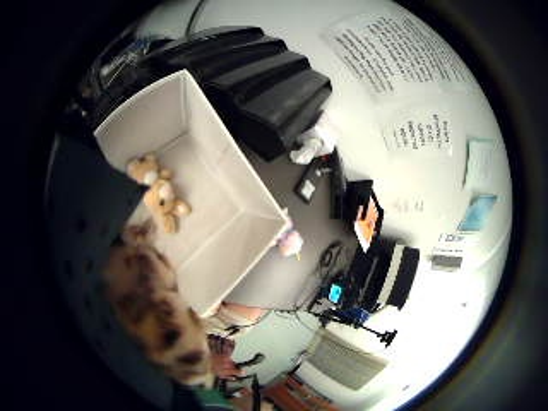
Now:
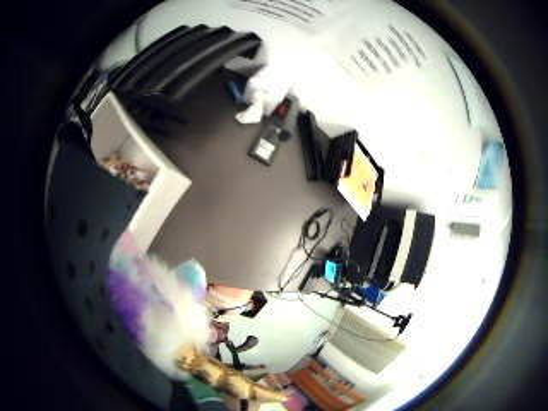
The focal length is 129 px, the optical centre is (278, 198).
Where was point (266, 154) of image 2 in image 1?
[308, 194]
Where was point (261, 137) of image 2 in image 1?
[306, 178]
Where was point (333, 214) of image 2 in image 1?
[342, 246]
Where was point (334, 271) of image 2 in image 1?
[339, 293]
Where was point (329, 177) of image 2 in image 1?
[348, 217]
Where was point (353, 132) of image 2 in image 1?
[370, 181]
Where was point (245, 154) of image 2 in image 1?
[291, 191]
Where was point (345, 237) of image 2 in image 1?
[347, 265]
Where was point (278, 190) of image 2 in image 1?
[308, 224]
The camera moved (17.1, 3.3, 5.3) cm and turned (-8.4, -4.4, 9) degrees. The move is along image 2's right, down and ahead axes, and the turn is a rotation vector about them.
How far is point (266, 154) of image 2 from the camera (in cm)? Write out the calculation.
In image 1: (308, 194)
Lens distortion: small
With the camera's turn undone = (308, 194) rotated by (8.4, 4.4, -9) degrees = (317, 169)
Disparity in x = 317 − 266 = 51 px
Pixels from centre = 317 − 278 = 39 px
Depth = (focal length × move right − pixels from centre × move ahead) ÷ disparity = (129 × 17.1 − 39 × 5.3) ÷ 51 = (2205.9 − 206.7) ÷ 51 = 1999.2 ÷ 51 = 39.2 cm
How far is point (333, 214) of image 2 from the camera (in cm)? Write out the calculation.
In image 1: (342, 246)
Lens distortion: too large to triangulate
Depth by eye ≈ 59.2 cm
